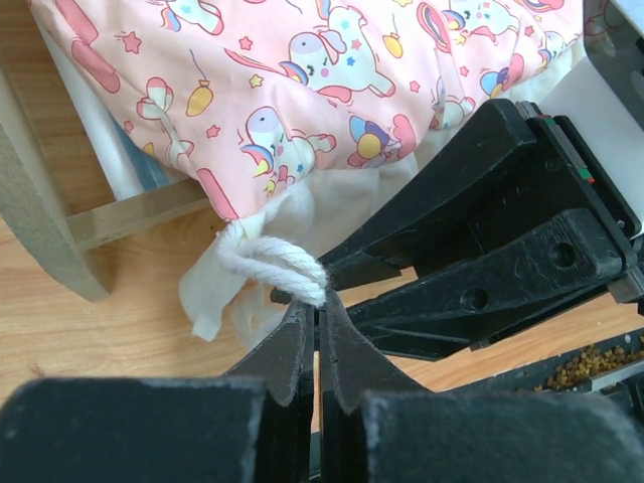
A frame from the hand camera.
the surface at <357, 192> z distance from camera - 0.223 meters
measured depth of the surface at <525, 317> - 0.157 meters
measured depth of the surface at <485, 85> - 0.265 meters
the surface at <463, 354> rearward offset from the surface at <274, 448> - 0.357 meters
depth reading for the surface at <513, 342> - 0.421 meters
distance between the surface at <485, 85> and the surface at <513, 342> - 0.264 meters
